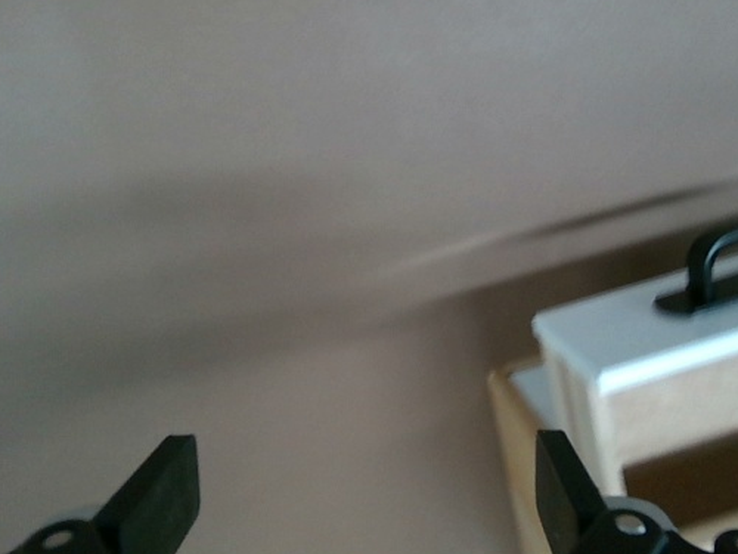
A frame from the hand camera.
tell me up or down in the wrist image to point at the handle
up
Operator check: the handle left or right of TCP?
right
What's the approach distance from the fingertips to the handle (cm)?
12.9 centimetres
